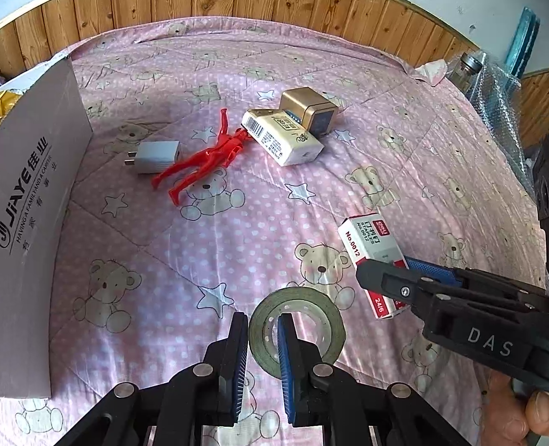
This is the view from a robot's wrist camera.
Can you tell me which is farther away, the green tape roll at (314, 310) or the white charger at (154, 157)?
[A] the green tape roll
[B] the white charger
B

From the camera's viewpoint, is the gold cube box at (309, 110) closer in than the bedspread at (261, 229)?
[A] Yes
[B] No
B

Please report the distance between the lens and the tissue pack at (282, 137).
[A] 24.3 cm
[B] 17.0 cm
A

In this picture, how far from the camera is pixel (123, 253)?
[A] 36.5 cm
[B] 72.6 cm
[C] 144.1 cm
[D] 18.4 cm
D

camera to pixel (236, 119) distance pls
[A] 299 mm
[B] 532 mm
A

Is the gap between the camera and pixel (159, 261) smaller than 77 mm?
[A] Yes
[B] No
B

